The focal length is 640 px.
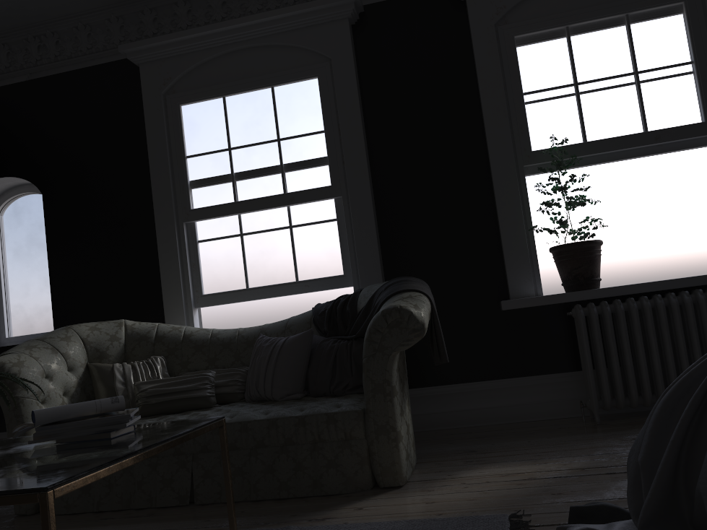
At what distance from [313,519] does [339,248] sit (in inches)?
101

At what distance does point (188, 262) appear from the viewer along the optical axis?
17.4 feet

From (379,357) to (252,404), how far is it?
1057 millimetres

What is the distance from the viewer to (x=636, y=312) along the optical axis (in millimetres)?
4351

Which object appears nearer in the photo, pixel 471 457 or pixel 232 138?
pixel 471 457

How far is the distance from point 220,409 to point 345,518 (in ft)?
4.44

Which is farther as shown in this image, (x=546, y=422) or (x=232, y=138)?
(x=232, y=138)

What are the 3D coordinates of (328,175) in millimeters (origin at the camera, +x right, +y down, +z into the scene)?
(-198, -722, 5153)

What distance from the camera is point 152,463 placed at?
3.60 meters

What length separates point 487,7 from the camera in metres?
4.95

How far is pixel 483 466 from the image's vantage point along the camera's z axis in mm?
3541

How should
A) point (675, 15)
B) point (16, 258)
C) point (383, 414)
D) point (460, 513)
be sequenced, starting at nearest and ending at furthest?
point (460, 513)
point (383, 414)
point (675, 15)
point (16, 258)

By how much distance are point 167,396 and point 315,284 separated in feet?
5.02

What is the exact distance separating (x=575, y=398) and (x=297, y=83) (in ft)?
10.8

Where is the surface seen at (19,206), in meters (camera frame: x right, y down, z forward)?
(-3.22, -0.57, 6.17)

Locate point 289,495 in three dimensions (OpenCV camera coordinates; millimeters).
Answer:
(-340, 1220, 3365)

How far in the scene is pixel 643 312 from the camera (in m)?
4.43

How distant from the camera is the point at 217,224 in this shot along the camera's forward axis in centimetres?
537

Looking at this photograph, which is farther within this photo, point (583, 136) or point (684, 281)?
point (583, 136)

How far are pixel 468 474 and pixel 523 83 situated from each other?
2995 mm

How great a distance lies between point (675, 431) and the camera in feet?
6.79

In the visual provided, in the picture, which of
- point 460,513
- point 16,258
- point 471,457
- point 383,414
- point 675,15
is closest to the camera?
point 460,513

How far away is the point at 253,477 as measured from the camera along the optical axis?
3.43 meters
